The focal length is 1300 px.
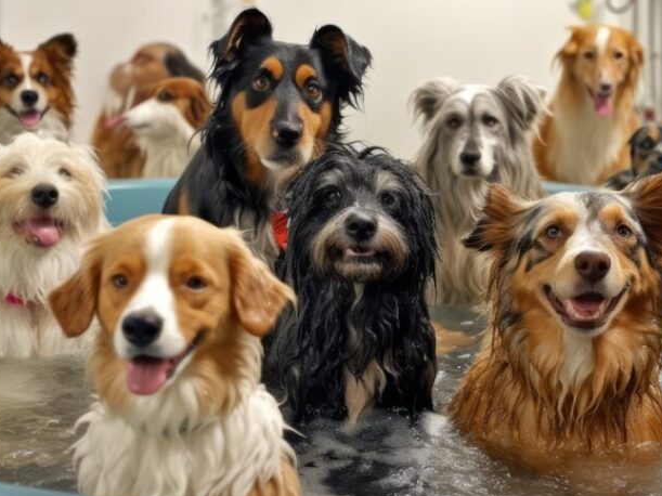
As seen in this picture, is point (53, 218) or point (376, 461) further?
point (53, 218)

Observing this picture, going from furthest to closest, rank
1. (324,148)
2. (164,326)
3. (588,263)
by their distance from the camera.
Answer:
(324,148) > (588,263) > (164,326)

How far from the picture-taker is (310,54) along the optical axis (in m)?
3.03

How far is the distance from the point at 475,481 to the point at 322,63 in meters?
1.18

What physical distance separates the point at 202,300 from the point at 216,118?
57.1 inches

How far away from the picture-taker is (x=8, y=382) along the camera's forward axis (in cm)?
289

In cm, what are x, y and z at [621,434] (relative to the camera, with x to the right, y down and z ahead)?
(55, 36, 245)

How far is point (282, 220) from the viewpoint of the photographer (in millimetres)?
3042

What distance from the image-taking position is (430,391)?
269cm

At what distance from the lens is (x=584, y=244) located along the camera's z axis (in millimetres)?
2303

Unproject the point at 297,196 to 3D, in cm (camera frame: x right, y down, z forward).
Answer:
(-6, -10, 250)

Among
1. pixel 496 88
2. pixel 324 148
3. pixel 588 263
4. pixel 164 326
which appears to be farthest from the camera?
pixel 496 88

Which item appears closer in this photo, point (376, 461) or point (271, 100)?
point (376, 461)

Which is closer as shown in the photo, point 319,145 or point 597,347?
point 597,347

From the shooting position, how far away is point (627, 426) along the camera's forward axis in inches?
96.6

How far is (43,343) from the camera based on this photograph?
3134 millimetres

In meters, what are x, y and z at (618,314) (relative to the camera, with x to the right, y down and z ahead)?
(0.53, 0.12, 2.39)

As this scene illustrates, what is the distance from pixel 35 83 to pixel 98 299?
328 centimetres

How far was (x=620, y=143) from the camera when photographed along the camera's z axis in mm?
5713

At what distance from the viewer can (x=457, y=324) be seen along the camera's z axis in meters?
3.67

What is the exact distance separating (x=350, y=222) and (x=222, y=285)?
0.72 meters

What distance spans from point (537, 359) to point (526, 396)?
0.09m

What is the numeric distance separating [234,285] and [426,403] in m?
1.03
